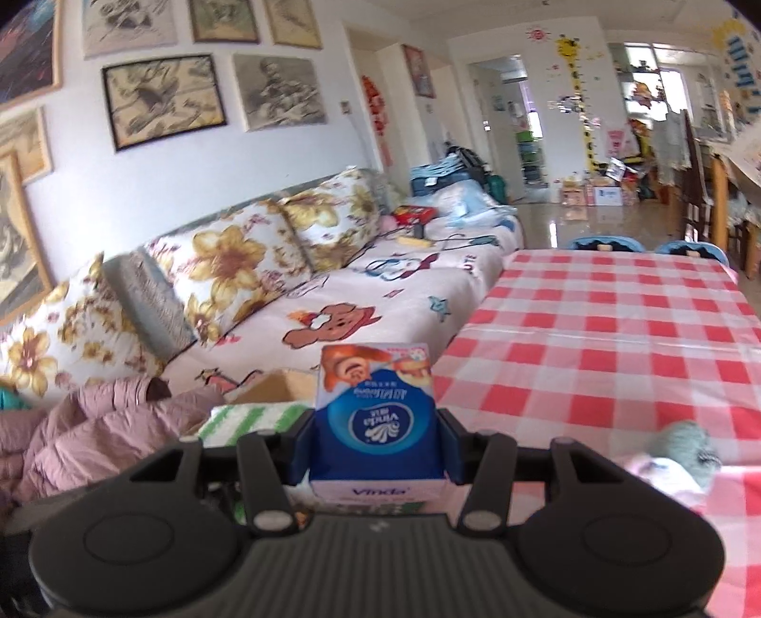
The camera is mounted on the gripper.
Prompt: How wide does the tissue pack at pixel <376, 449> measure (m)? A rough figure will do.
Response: 0.04 m wide.

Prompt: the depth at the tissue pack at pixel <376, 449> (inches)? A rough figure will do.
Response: Depth: 4 in.

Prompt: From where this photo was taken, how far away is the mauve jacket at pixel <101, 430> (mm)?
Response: 439 mm, roughly.

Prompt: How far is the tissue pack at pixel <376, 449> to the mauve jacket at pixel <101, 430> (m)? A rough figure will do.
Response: I'd say 0.58 m.

